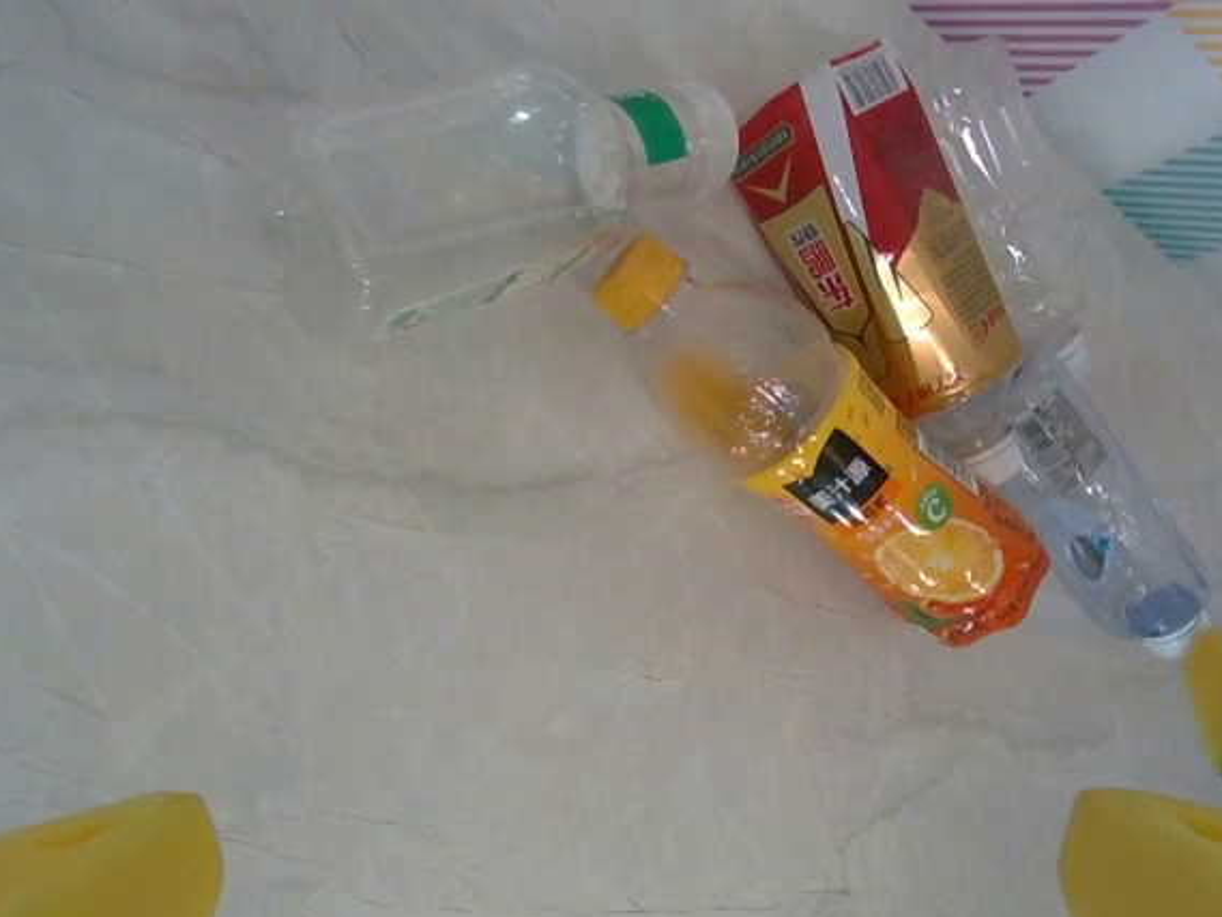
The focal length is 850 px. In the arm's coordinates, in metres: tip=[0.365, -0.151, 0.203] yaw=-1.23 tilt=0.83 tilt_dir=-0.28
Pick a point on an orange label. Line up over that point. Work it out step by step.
Orange label: at (948, 552)
Where the gripper would land: (300, 740)
Error right in the picture ≈ 0.210 m
Error up in the picture ≈ 0.061 m
Picture right, in the arm's axes = (cos(yaw), sin(yaw)) = (cos(-1.23), sin(-1.23)) = (0.334, -0.942)
Picture up, in the arm's axes = (-sin(yaw), cos(yaw)) = (0.942, 0.334)
Move = error right × picture right + error up × picture up = 0.210 × (0.334, -0.942) + 0.061 × (0.942, 0.334) = (0.128, -0.177) m
Target = tip + move = (0.365, -0.151) + (0.128, -0.177) = (0.493, -0.328) m
Distance to move = √(0.128² + (-0.177)²) = 0.218 m
Lined up already (within 0.02 m)? 0.218 ≥ 0.02, so no
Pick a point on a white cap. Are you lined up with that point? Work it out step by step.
White cap: at (999, 462)
Where the gripper would land: (300, 740)
Error right in the picture ≈ 0.261 m
Error up in the picture ≈ 0.105 m
Picture right, in the arm's axes = (cos(yaw), sin(yaw)) = (cos(-1.23), sin(-1.23)) = (0.334, -0.942)
Picture up, in the arm's axes = (-sin(yaw), cos(yaw)) = (0.942, 0.334)
Move = error right × picture right + error up × picture up = 0.261 × (0.334, -0.942) + 0.105 × (0.942, 0.334) = (0.186, -0.211) m
Target = tip + move = (0.365, -0.151) + (0.186, -0.211) = (0.551, -0.362) m
Distance to move = √(0.186² + (-0.211)²) = 0.281 m
Lined up (within 0.02 m)? 0.281 ≥ 0.02, so no
